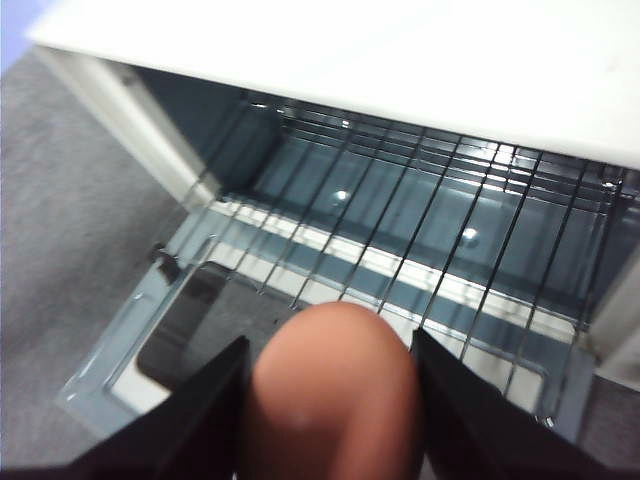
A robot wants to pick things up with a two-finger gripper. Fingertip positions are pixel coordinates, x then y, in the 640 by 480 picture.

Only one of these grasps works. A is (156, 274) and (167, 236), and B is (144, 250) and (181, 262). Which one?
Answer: A

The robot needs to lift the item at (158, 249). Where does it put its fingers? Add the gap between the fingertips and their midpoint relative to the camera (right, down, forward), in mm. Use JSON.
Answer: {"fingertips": [[160, 272], [162, 237]], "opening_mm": 35, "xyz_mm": [-142, 14, 386]}

